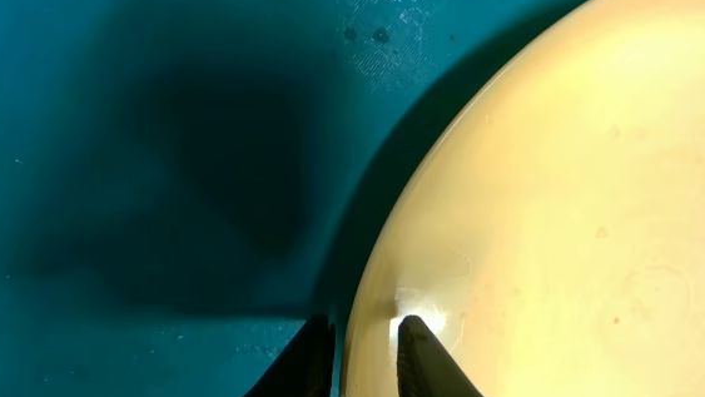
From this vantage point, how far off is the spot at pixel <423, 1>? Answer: 0.086 m
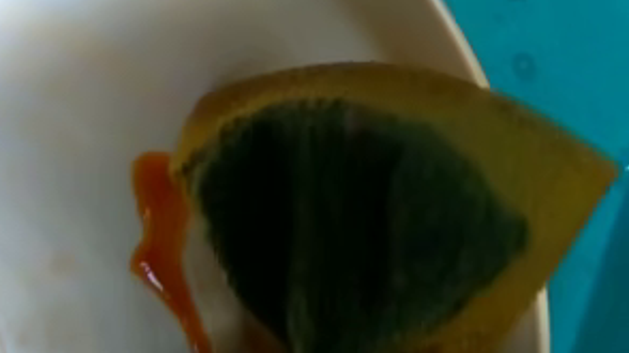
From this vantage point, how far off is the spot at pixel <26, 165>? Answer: 0.106 m
